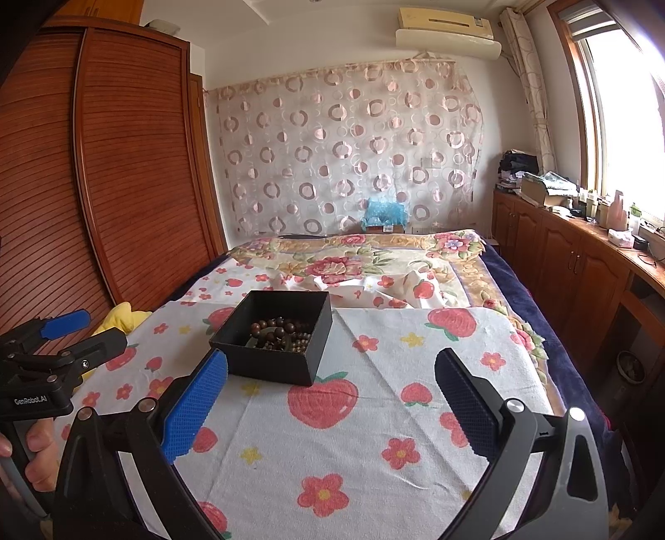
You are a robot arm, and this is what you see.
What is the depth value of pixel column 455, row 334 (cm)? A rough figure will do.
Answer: 33 centimetres
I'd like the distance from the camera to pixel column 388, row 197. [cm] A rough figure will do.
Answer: 202 centimetres
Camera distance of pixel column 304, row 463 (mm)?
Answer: 194 millimetres
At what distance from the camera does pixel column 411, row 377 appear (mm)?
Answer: 275 millimetres
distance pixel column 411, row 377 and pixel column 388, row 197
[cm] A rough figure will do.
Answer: 196 centimetres
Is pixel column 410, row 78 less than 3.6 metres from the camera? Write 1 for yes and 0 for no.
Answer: 1
